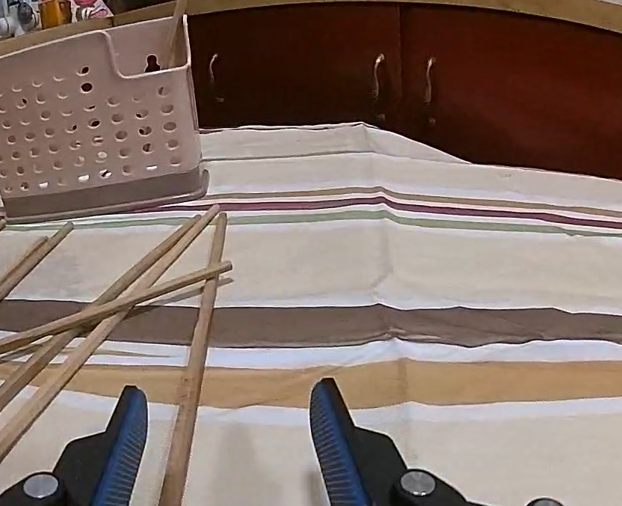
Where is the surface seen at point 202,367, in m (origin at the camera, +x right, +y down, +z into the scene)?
(-0.047, 0.051, 0.195)

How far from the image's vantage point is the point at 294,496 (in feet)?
0.46

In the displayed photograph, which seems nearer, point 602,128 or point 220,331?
point 220,331

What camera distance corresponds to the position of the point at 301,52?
0.73 metres

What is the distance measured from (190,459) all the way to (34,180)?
0.29 m

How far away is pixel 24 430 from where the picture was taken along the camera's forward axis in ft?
0.52

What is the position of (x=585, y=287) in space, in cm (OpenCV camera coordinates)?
(16.7, 1.7, 24.0)

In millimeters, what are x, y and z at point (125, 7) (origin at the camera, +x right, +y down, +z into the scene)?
(-476, -690, 1065)

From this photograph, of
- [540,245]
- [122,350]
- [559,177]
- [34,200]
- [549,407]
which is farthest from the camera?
[559,177]

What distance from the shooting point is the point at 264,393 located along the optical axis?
7.16 inches

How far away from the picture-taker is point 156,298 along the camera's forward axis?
24.2 centimetres

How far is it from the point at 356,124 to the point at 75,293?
43.6 cm

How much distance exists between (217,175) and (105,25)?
80.8cm

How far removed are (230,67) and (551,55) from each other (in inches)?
22.67

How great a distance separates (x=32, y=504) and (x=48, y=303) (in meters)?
0.21

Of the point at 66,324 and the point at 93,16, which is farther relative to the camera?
the point at 93,16

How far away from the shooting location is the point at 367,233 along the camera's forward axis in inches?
11.63

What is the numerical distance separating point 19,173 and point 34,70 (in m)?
0.09

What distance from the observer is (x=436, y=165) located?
1.320 ft

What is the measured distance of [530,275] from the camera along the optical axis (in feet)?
0.83

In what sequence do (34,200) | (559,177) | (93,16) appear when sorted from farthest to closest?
(93,16) > (559,177) > (34,200)

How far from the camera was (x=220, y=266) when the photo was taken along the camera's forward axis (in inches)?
10.24

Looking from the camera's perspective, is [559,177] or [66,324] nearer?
[66,324]
